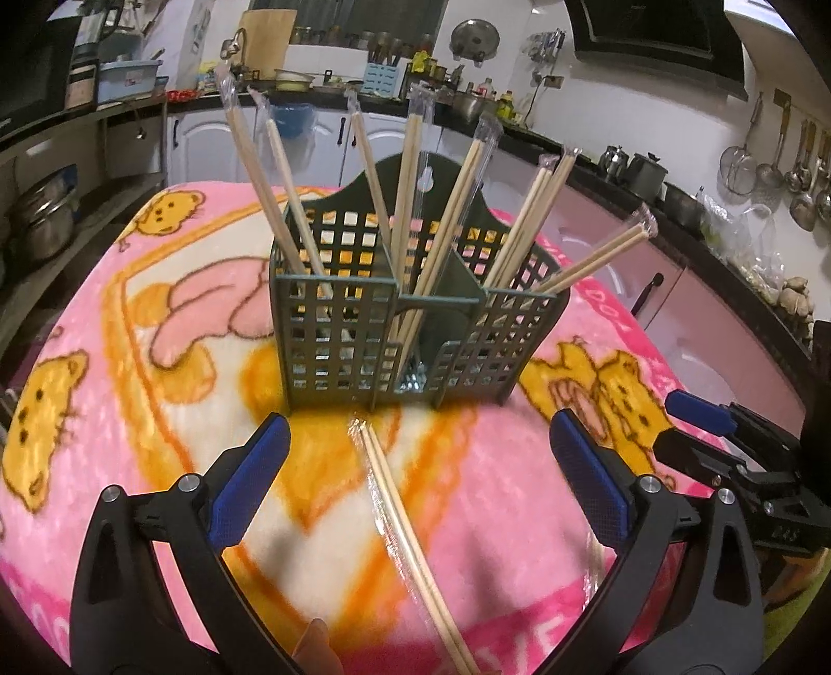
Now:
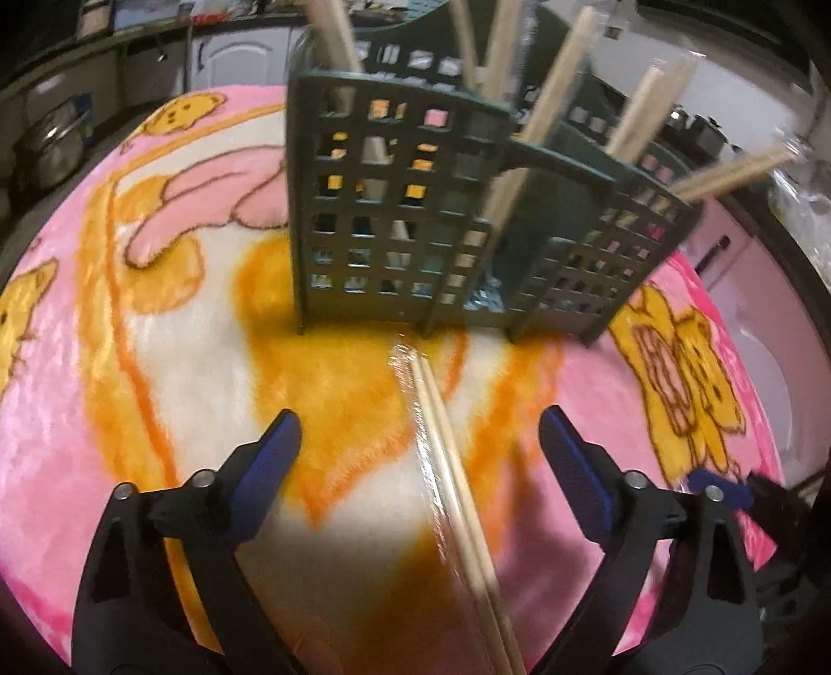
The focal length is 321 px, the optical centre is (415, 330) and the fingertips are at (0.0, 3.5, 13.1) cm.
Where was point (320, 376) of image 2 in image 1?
[304, 442]
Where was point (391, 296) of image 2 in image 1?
[345, 389]
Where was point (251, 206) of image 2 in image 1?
[242, 319]
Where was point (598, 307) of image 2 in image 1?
[500, 376]
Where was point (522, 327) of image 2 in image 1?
[441, 398]
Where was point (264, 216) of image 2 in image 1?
[253, 328]
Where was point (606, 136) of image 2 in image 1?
[500, 243]
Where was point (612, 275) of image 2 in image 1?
[502, 355]
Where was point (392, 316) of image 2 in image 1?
[348, 400]
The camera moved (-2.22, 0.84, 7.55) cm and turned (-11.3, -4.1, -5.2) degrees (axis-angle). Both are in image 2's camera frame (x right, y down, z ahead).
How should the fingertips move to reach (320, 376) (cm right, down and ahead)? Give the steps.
Match in image 1: (304, 442)
Lens distortion: too large to triangulate
Depth ≈ 12.8 cm
Right of the camera = (x - centre x) · depth / focal length = (320 - 415) · 12.8 / 321 = -3.8 cm
Down from the camera = (y - centre y) · depth / focal length = (376 - 330) · 12.8 / 321 = 1.8 cm
From the fingertips = (right, down, depth) - fingertips = (-3.8, 1.8, 12.8) - (0.0, 3.5, 13.1) = (-3.8, -1.7, -0.3) cm
Would closing now pinch that exact spot? maybe
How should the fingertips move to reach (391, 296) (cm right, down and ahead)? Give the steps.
Match in image 1: (345, 389)
Lens distortion: too large to triangulate
Depth ≈ 13.6 cm
Right of the camera = (x - centre x) · depth / focal length = (391 - 415) · 13.6 / 321 = -1.0 cm
Down from the camera = (y - centre y) · depth / focal length = (296 - 330) · 13.6 / 321 = -1.4 cm
From the fingertips = (right, down, depth) - fingertips = (-1.0, -1.4, 13.6) - (0.0, 3.5, 13.1) = (-1.0, -4.9, 0.5) cm
Would closing now pinch that exact spot? no
